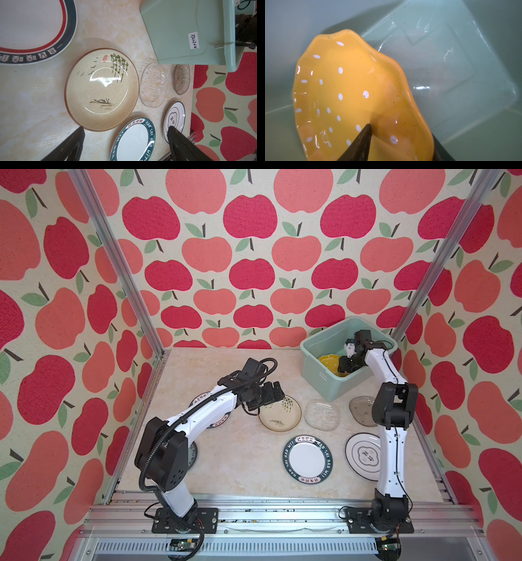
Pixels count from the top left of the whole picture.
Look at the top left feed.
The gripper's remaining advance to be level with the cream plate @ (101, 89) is 5.2 inches.
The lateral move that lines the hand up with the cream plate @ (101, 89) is 2.4 inches to the left.
